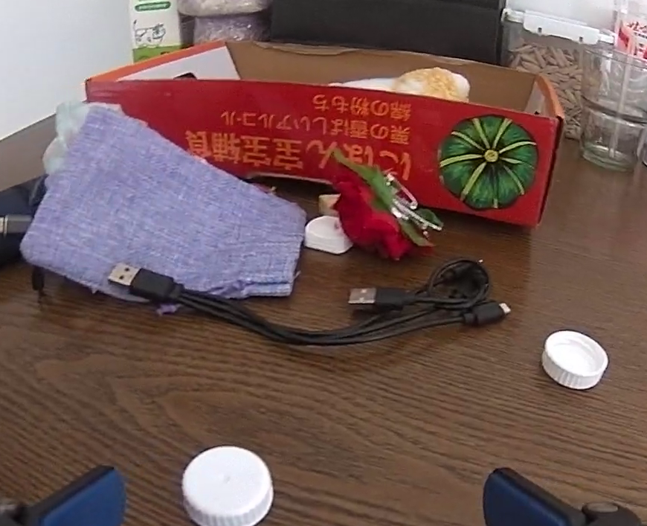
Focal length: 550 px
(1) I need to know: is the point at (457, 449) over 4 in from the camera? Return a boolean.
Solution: true
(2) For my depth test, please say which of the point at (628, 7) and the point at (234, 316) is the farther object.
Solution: Seen from the camera, of the point at (628, 7) and the point at (234, 316) the further one is the point at (628, 7).
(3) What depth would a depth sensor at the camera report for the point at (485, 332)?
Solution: The point at (485, 332) is at a depth of 10.0 in.
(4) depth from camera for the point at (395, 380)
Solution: The camera sees the point at (395, 380) at a depth of 8.8 in.
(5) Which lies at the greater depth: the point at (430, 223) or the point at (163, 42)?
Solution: Checking the point at (430, 223) against the point at (163, 42), the farther from the camera turns out to be the point at (163, 42).
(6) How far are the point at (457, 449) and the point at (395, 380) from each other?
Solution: A string stretched from the point at (457, 449) to the point at (395, 380) would measure 1.7 in.
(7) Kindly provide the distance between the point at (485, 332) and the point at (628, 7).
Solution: Going straight from the point at (485, 332) to the point at (628, 7) covers 18.9 in.
